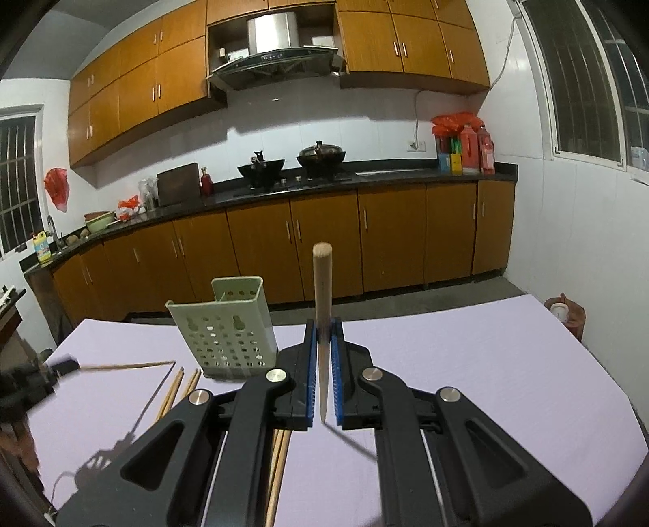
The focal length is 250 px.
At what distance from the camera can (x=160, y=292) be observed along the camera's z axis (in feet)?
5.043

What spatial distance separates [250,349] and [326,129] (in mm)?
1775

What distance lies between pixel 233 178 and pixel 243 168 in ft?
1.353

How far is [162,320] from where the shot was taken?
5.217 feet

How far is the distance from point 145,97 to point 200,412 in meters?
2.086

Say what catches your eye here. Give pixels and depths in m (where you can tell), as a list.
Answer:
- pale lilac bench (446, 356): 0.336 m
- thin wooden chopstick (126, 366): 0.347 m
- light wooden chopstick (322, 292)
- sage-green perforated plastic utensil holder (226, 328): 0.297 m

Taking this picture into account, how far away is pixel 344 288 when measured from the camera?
62.05 inches

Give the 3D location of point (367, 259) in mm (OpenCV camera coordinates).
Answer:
(262, -20, 1501)

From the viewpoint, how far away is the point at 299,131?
168.7 cm

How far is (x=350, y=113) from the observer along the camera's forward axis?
5.394 feet

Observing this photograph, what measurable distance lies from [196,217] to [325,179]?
82.0cm

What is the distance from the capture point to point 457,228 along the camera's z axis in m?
1.435

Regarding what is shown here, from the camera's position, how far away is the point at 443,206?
54.27 inches

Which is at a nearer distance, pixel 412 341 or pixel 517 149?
pixel 412 341

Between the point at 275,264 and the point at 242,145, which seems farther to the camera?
the point at 242,145

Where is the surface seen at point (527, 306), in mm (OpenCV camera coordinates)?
(430, 93, 394)

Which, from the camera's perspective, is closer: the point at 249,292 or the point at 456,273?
the point at 249,292

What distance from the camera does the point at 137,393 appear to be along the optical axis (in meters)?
0.292
